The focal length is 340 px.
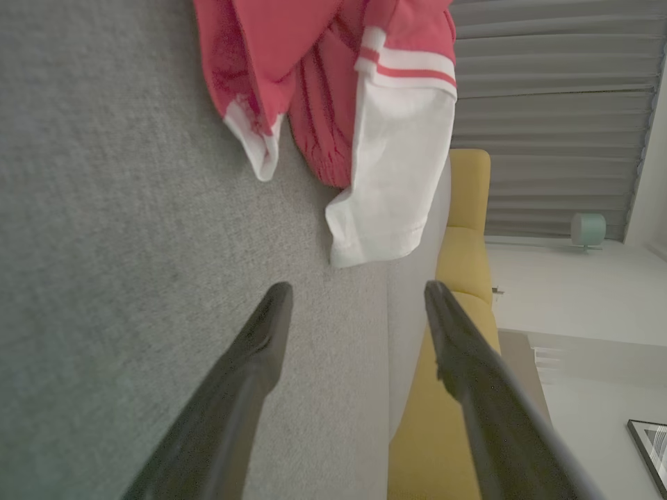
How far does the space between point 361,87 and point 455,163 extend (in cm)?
278.5

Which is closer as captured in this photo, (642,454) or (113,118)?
(113,118)

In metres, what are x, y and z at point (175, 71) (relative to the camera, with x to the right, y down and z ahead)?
(-0.047, -0.053, 0.106)

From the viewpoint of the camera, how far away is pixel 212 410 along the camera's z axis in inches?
2.56

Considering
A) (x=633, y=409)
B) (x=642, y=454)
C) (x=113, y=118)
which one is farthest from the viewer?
(x=633, y=409)

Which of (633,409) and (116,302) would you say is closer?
(116,302)

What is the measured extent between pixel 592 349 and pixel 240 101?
2.327 m

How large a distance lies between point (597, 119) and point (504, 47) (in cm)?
109.9

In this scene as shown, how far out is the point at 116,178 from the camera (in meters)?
0.092

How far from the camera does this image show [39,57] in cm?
7.5

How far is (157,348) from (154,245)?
1.25 inches

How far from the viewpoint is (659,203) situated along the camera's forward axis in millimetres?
2940

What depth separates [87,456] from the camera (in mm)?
89

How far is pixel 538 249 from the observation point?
3.155 meters

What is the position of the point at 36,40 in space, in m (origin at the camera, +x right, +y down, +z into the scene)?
(-0.063, -0.044, 0.074)

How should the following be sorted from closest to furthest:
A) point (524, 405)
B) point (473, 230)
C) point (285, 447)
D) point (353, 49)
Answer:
point (524, 405), point (353, 49), point (285, 447), point (473, 230)

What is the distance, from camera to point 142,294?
10.1 cm

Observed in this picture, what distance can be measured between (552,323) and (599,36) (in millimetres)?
2665

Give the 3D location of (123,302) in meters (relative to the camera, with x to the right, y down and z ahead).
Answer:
(-0.058, 0.015, 0.096)

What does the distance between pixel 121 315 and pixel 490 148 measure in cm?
383.0

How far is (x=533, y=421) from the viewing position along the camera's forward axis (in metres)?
0.058

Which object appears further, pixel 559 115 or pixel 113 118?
pixel 559 115

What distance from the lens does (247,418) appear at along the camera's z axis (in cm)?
6.9
